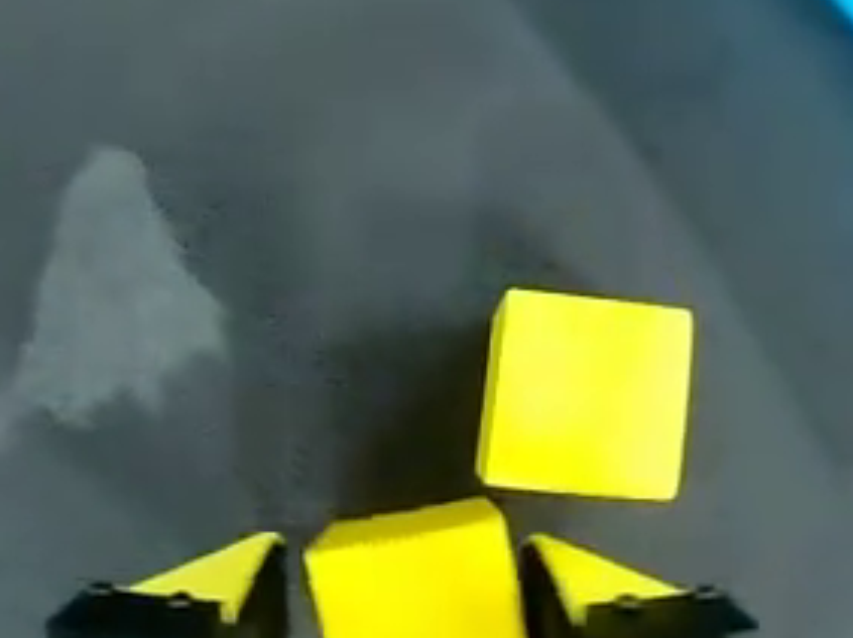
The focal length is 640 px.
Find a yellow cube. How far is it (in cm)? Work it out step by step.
Pixel: (591, 379)
Edge pixels: (576, 493), (598, 301)
Size in the image = √((598 − 576)² + (493 − 301)²) = 193 px
Actual size ≈ 2.9 cm
Depth = focal length × actual size ÷ size in the image = 640 × 2.9 ÷ 193 = 9.6 cm
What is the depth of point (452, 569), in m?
0.092
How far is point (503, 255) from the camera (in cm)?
12.9
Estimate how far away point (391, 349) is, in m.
0.126
